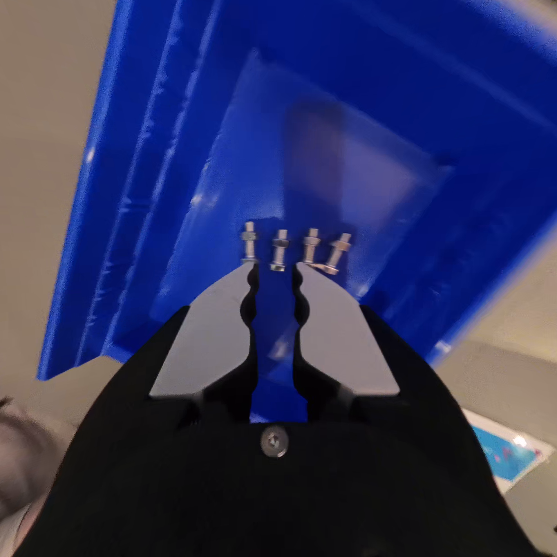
<question>So which is further, the spot at (448,60) or the spot at (342,329)?</question>
<answer>spot at (448,60)</answer>
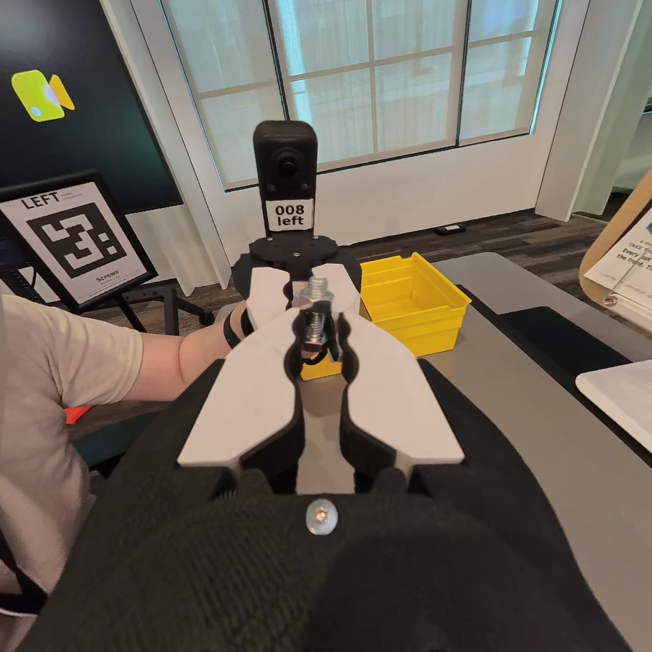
<question>So which is further, the spot at (420,271) or the spot at (311,93)?</question>
<answer>spot at (311,93)</answer>
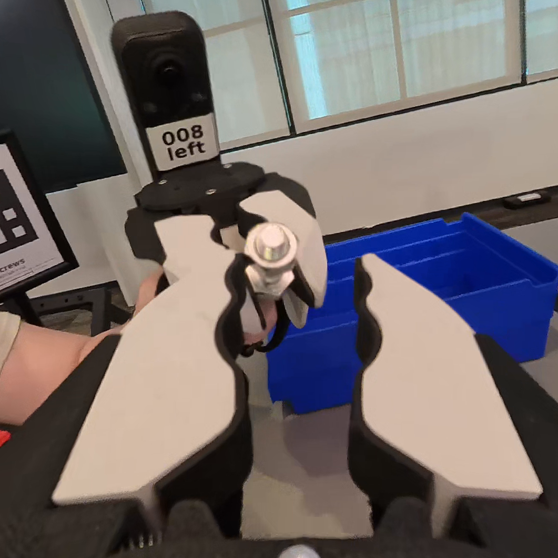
<question>So which is further, the spot at (337,426) or the spot at (95,146)?</question>
<answer>spot at (95,146)</answer>
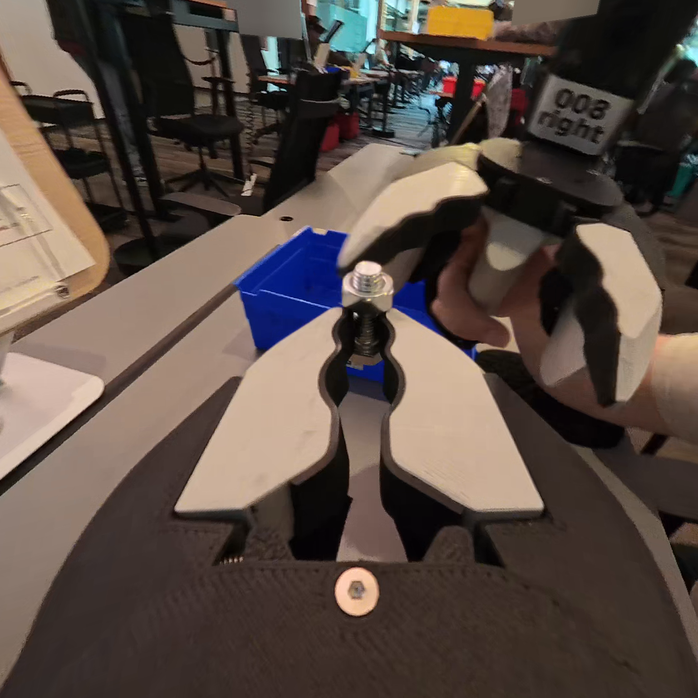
<question>So which is further, the spot at (149,68) or the spot at (685,683)?</question>
<answer>spot at (149,68)</answer>
